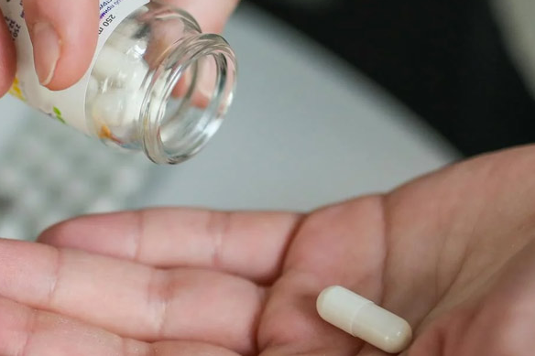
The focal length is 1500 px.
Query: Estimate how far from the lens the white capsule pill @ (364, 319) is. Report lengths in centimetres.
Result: Around 29.3 cm.
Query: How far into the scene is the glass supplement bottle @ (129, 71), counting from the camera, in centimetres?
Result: Around 29.3 cm.
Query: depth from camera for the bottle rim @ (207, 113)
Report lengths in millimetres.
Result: Around 325 mm.
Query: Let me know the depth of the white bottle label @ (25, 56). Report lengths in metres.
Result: Around 0.301 m.
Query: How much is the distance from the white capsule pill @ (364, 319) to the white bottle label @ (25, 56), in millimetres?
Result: Around 86 mm.
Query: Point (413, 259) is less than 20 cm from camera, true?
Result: No.
